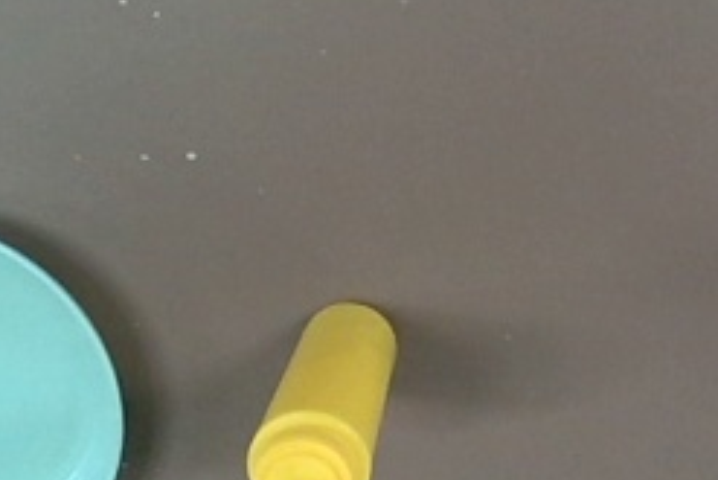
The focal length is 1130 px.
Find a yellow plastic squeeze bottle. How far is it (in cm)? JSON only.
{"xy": [318, 437], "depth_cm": 42.8}
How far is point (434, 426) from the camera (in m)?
0.582
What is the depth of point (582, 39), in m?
0.520
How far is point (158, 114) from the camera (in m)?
0.535
